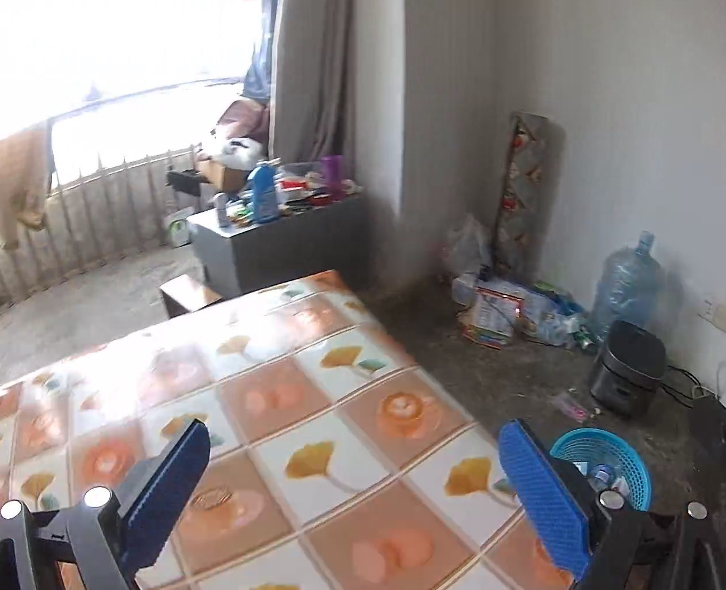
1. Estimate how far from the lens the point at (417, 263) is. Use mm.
about 1464 mm
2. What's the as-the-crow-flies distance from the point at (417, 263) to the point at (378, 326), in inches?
about 40.9 in
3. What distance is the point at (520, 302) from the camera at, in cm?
about 121.7 cm
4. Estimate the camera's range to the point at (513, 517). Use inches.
about 8.8 in
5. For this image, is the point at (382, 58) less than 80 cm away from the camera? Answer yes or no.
no
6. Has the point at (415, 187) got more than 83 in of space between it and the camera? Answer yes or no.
no
